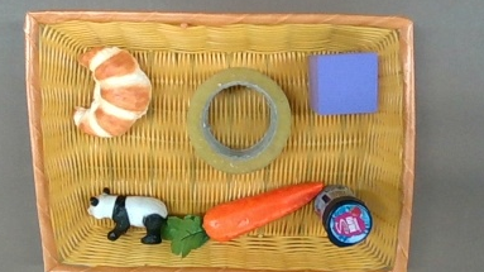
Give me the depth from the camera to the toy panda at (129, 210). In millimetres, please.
551
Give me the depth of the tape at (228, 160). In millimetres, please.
523
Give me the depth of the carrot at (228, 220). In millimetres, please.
548
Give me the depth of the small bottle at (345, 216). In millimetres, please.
494
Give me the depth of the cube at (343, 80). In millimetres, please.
496
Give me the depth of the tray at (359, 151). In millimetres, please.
567
